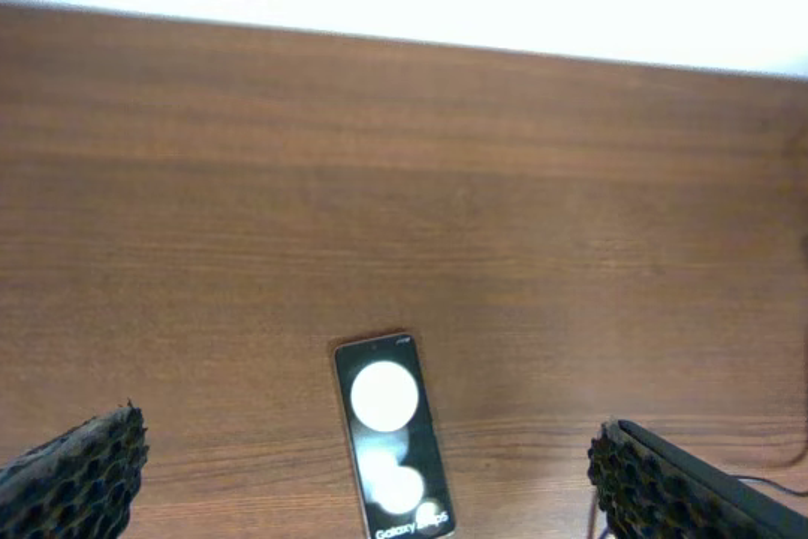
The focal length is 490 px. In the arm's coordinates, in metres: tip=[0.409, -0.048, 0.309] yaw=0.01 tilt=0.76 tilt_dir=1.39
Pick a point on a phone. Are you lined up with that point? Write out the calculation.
Phone: pixel (400, 470)
Where the gripper would land if lowered straight down: (310, 419)
Error right in the image ≈ 0.074 m
Error up in the image ≈ -0.040 m
Image right, in the arm's axes = (cos(yaw), sin(yaw)) = (cos(0.01), sin(0.01)) = (1.000, 0.010)
Image up, in the arm's axes = (-sin(yaw), cos(yaw)) = (-0.010, 1.000)
Move = error right · image right + error up · image up = 0.074 · (1.000, 0.010) + (-0.040) · (-0.010, 1.000) = (0.074, -0.039) m
Target = tip + move = (0.409, -0.048) + (0.074, -0.039) = (0.483, -0.087) m
Distance to move = √(0.074² + (-0.039)²) = 0.084 m
Lined up (within 0.02 m)? 0.084 ≥ 0.02, so no
